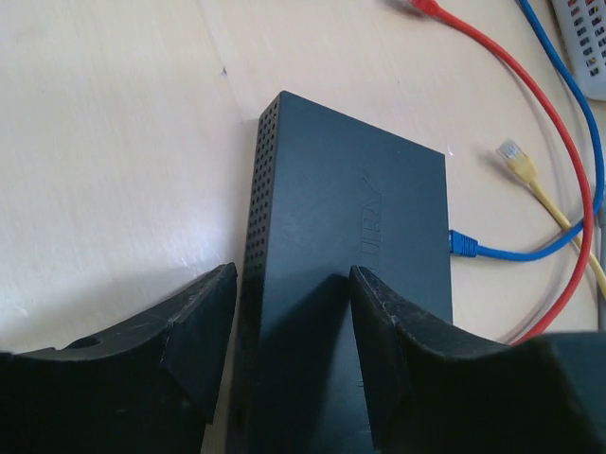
Prompt: Tell me the distance from the camera to the spot at x=242, y=242. Report lengths in centimeters. Round it. Spell it out.
Response: sixteen centimetres

Prompt: What's the z-distance of the spot at x=444, y=383 from the camera (centimeters)? Round it. Spell it out.
Response: five centimetres

Prompt: Find the distance between the spot at x=479, y=177 and the camera. Report lengths in centimeters. Round it. Spell it out.
Response: twenty-five centimetres

Prompt: Which of the two, the spot at x=41, y=76 or the spot at x=410, y=288, is further from the camera?
Response: the spot at x=410, y=288

Prompt: Estimate how far the spot at x=368, y=152 lies from the spot at x=41, y=76 in the physical scene. Report lengths in centimeters. Round it. Spell it out.
Response: thirteen centimetres

Prompt: Estimate, in the real 3D scene, the distance from the spot at x=479, y=177 to the spot at x=444, y=383. Report lengths in centimeters. Round it. Spell it out.
Response: twenty-three centimetres

Prompt: Is it the case that the spot at x=161, y=375 lies farther from the camera than the spot at x=368, y=152? (Y/N)
Response: N

Prompt: Give me the direct distance from the spot at x=242, y=242 to the spot at x=161, y=375. Report lengths in centimeters. Round it. Spell it out.
Response: eight centimetres

